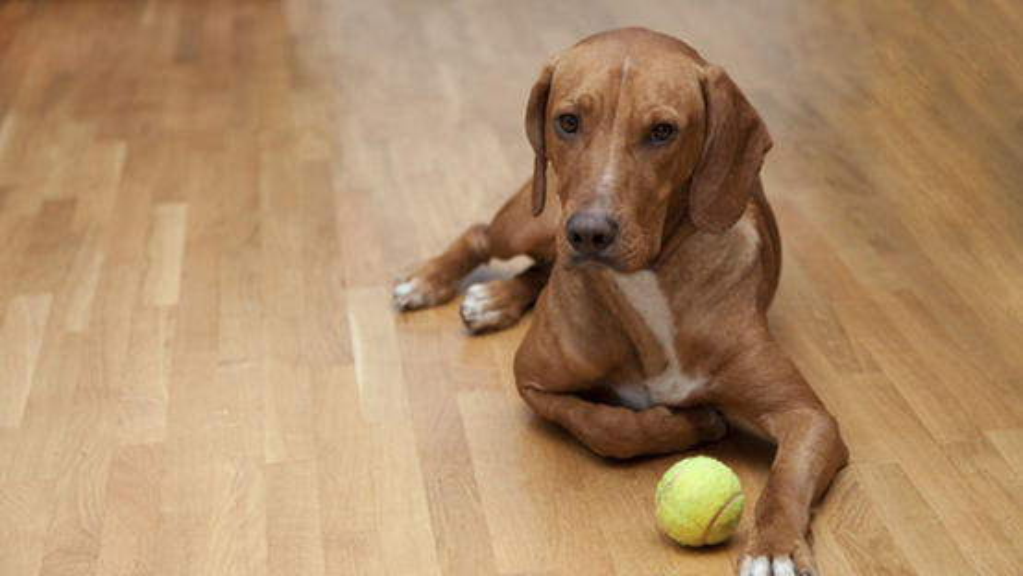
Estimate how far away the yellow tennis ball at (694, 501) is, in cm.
249.0
